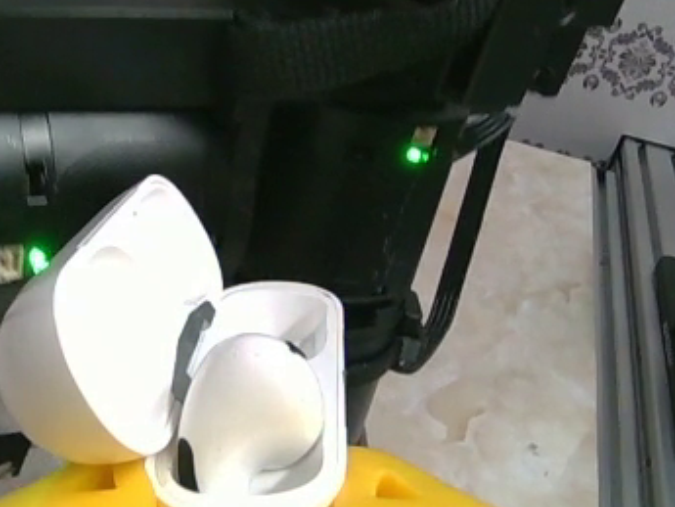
> If this image were projected onto a see-through screen, is the lid on the left or right for viewers on the projector's side? Return JSON.
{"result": "left"}
> In a mirror-image copy of this photo, is the white earbud at (251, 412) to the left or right of the lid? Return JSON.
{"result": "left"}
